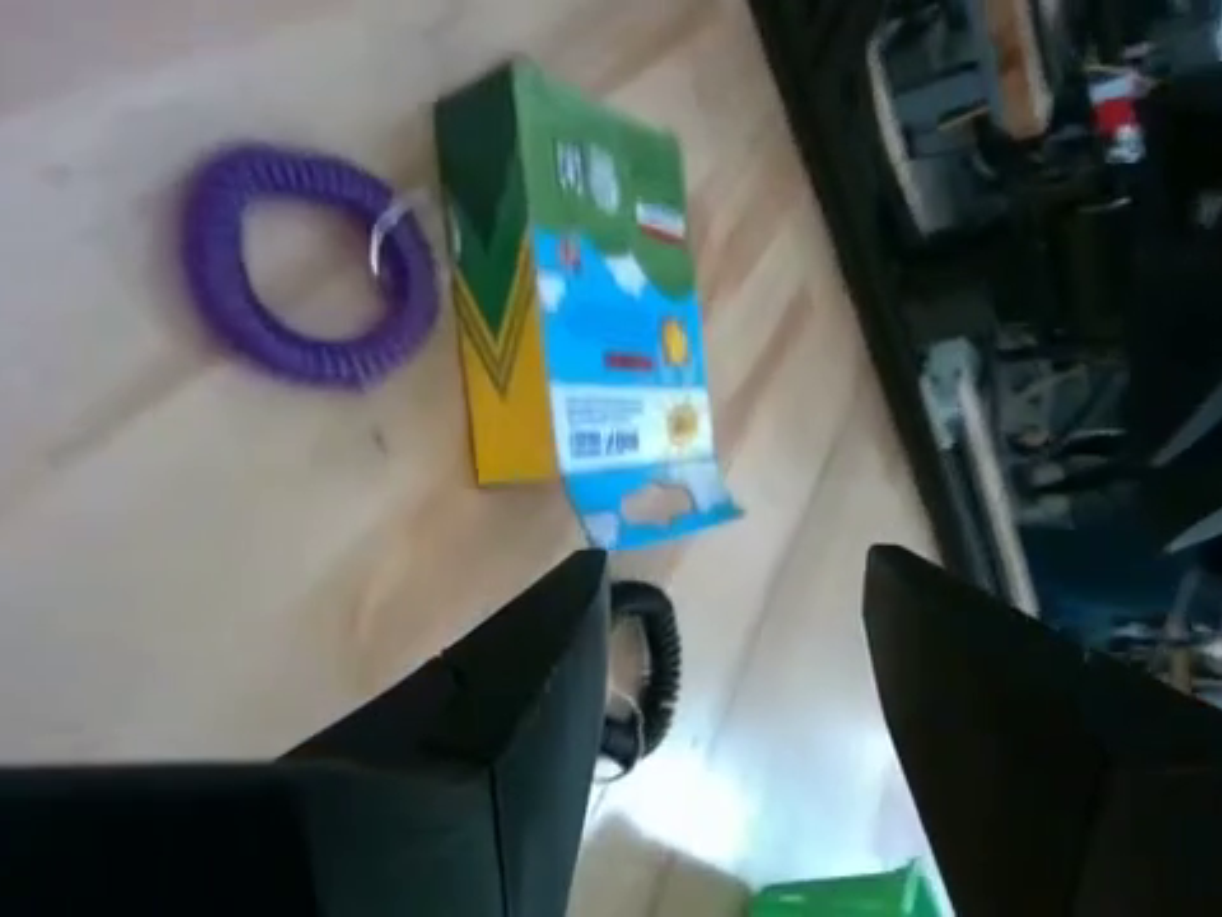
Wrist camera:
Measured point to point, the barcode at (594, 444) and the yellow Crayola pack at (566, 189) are 0.062 m apart.
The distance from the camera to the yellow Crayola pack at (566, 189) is 0.199 m.
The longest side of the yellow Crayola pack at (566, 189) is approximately 0.114 m.
